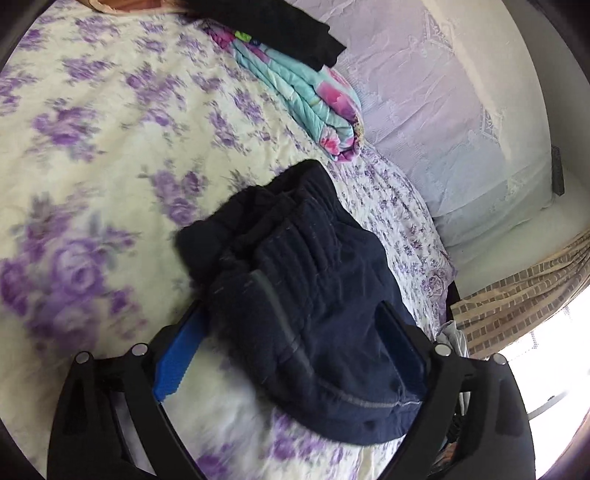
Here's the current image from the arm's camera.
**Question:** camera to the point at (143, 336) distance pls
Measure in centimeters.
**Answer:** About 8 cm.

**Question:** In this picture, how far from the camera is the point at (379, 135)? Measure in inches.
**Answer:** About 29 in.

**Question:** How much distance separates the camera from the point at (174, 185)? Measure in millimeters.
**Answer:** About 120 mm.

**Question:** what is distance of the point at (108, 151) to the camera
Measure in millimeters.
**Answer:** About 86 mm.

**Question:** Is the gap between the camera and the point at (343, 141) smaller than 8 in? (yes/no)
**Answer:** No.

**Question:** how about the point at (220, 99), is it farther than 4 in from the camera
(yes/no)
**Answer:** Yes.

